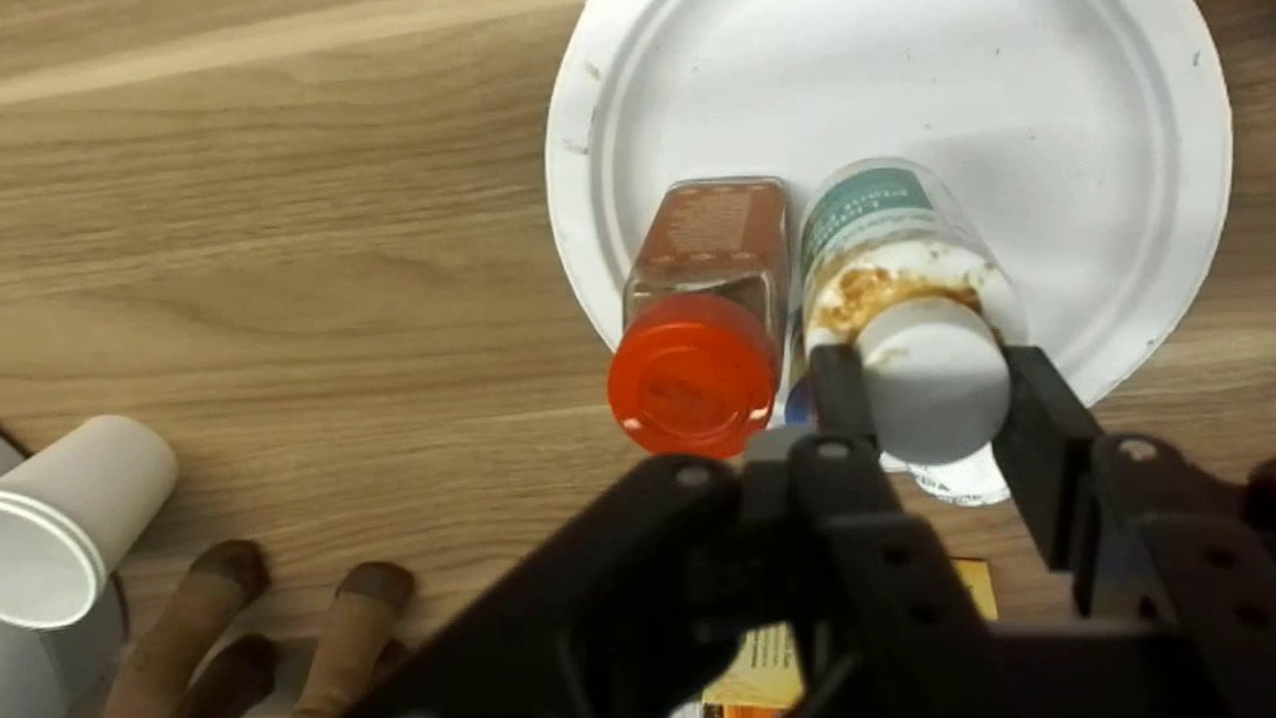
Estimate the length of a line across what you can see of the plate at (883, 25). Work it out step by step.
Real size ≈ 20.8 cm
Opposite edges: (559, 68), (1231, 141)
Size in the image = √((1231 − 559)² + (141 − 68)²) = 676 px
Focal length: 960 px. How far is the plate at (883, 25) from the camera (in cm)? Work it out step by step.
Depth = focal length × real size / size in the image = 960 × 20.8 / 676 = 29.5 cm
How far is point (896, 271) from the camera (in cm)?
17.5
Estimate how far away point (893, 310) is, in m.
0.168
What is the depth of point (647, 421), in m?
0.250
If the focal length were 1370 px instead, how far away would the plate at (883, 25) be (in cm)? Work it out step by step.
Depth = focal length × real size / size in the image = 1370 × 20.8 / 676 = 42.2 cm
